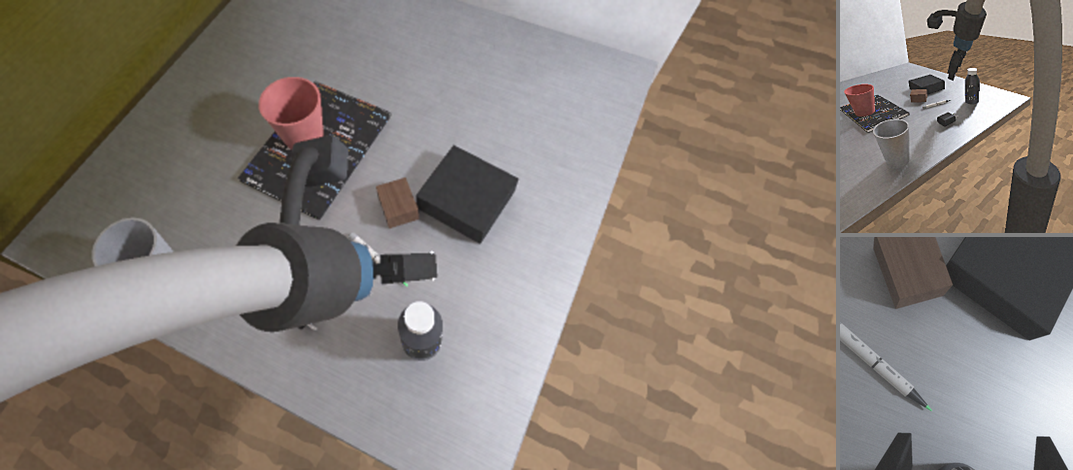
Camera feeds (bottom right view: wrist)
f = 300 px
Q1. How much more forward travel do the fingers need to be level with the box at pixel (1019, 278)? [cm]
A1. 12.8 centimetres.

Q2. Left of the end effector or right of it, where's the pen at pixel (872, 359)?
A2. Left.

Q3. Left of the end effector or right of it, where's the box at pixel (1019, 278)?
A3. Right.

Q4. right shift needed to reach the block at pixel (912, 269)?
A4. No.

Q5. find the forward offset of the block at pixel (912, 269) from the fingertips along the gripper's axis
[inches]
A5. 4.1 inches.

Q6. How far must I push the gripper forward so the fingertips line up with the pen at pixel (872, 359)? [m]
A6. 0.087 metres.

